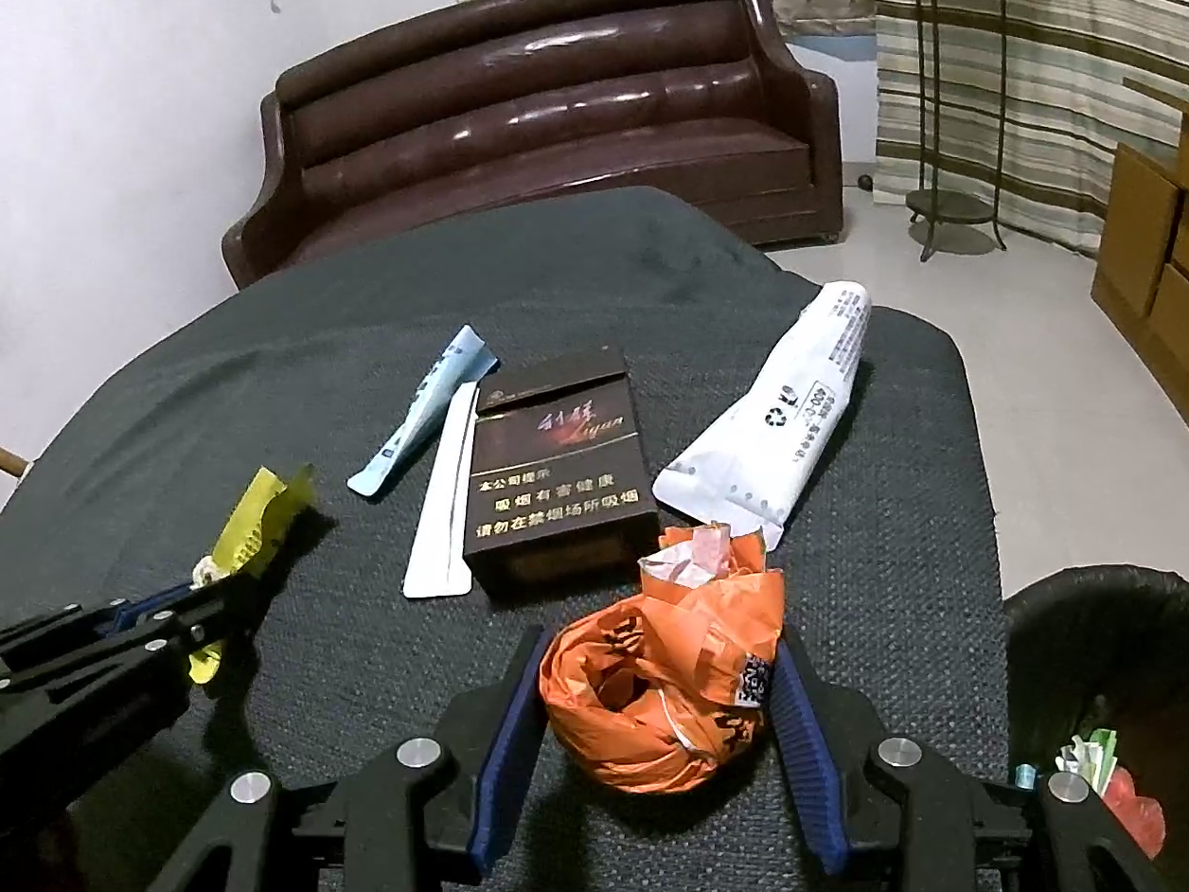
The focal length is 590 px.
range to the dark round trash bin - 24 centimeters
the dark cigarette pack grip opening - 5 centimeters
